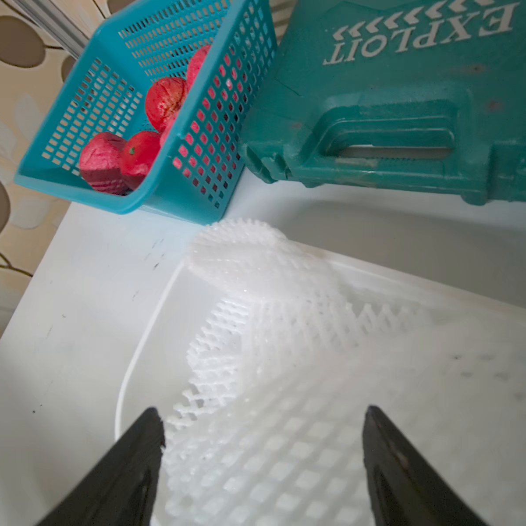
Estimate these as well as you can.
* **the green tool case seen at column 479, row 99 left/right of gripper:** right
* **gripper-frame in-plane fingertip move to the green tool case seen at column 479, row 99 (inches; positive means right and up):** (4.6, 3.5)
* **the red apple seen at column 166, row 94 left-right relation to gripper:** left
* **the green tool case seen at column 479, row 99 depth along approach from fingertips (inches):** 4.4
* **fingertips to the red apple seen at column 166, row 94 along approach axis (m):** 0.325
